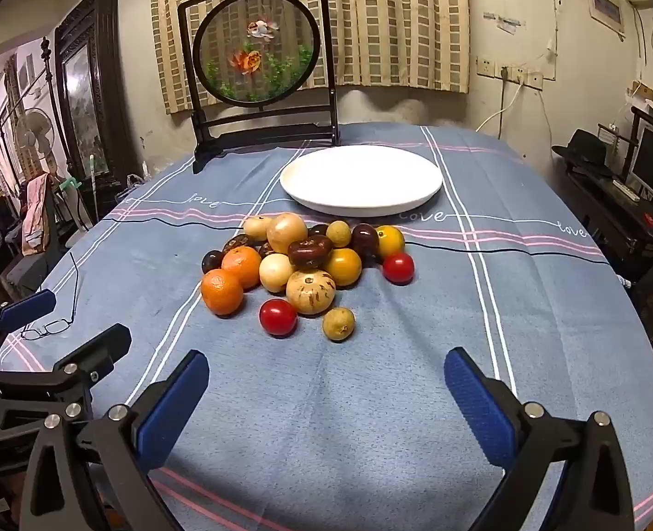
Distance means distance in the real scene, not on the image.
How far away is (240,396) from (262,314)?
0.074 m

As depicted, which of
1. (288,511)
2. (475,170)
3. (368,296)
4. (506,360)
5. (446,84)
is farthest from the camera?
(446,84)

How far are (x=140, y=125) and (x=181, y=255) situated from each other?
62.42 inches

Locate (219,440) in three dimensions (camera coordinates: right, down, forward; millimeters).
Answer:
(-78, 127, 168)

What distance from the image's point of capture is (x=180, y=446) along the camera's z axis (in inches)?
6.33

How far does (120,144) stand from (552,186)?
2.423 m

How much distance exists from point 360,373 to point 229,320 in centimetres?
13.6

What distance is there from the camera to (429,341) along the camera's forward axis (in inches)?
8.67

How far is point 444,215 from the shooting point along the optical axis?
1.192 ft

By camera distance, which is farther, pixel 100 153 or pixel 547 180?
pixel 100 153

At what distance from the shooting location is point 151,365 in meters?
0.221

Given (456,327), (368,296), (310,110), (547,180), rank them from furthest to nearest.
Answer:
(547,180), (310,110), (368,296), (456,327)

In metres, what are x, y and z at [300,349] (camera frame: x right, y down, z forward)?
(-0.022, 0.070, 0.230)

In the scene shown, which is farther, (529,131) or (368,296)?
(529,131)

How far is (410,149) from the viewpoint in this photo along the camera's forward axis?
21.80 inches

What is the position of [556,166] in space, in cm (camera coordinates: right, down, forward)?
(116.7, -50.8, 101.4)

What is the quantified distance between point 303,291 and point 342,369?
0.250ft

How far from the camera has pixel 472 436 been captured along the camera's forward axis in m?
0.152

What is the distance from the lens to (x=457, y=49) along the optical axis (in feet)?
2.508

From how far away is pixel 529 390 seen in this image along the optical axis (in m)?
0.167

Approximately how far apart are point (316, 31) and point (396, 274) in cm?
55.3

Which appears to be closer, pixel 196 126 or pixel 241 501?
pixel 241 501

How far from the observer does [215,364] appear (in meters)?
0.222
